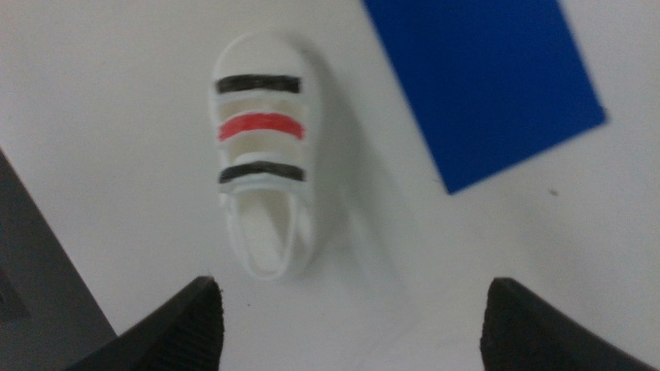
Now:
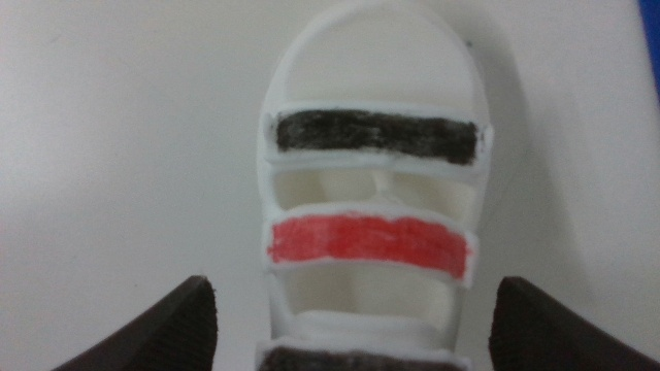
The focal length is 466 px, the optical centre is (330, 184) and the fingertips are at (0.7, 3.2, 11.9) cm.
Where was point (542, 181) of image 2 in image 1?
[352, 115]
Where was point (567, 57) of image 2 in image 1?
[350, 55]
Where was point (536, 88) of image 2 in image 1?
[339, 70]
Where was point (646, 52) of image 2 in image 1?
[384, 50]
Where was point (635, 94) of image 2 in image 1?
[383, 69]
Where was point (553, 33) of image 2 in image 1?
[342, 45]
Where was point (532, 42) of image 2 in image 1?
[333, 50]
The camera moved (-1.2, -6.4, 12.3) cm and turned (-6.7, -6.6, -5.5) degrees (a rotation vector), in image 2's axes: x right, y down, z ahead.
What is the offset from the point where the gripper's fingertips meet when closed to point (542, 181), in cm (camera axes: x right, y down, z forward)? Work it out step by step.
Same point in image 1: (352, 115)
Lens distortion: small
With the camera's turn undone = (352, 115) rotated by (6.7, 6.6, 5.5) degrees = (417, 62)
Shift in x = 417 - 542 = -125 px
Pixels from centre = 417 - 330 = 87 px
Depth = (focal length * move right - pixels from centre * move ahead) / shift = (466 * (-1.2) - 87 * 12.3) / (-125) = (-559.2 - 1070.1) / (-125) = -1629.3 / (-125) = 13.0 cm
Right of the camera = (x - centre x) * depth / focal length = (542 - 330) * 13.0 / 466 = 5.9 cm
Down from the camera = (y - centre y) * depth / focal length = (181 - 184) * 13.0 / 466 = -0.1 cm
From the fingertips = (right, down, depth) - fingertips = (5.9, -0.1, 13.0) - (0.7, 3.2, 11.9) = (5.2, -3.3, 1.1) cm
Is that point where the fingertips would close? no
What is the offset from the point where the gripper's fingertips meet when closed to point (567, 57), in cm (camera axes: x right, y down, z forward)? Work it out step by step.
Same point in image 1: (350, 55)
Lens distortion: small
With the camera's turn undone = (350, 55) rotated by (6.7, 6.6, 5.5) degrees = (422, -3)
Shift in x = 422 - 567 = -145 px
Pixels from centre = 422 - 330 = 92 px
Depth = (focal length * move right - pixels from centre * move ahead) / shift = (466 * (-1.2) - 92 * 12.3) / (-145) = (-559.2 - 1131.6) / (-145) = -1690.8 / (-145) = 11.7 cm
Right of the camera = (x - centre x) * depth / focal length = (567 - 330) * 11.7 / 466 = 6.0 cm
Down from the camera = (y - centre y) * depth / focal length = (57 - 184) * 11.7 / 466 = -3.2 cm
From the fingertips = (right, down, depth) - fingertips = (6.0, -3.2, 11.7) - (0.7, 3.2, 11.9) = (5.3, -6.4, -0.2) cm
Is that point where the fingertips would close? no
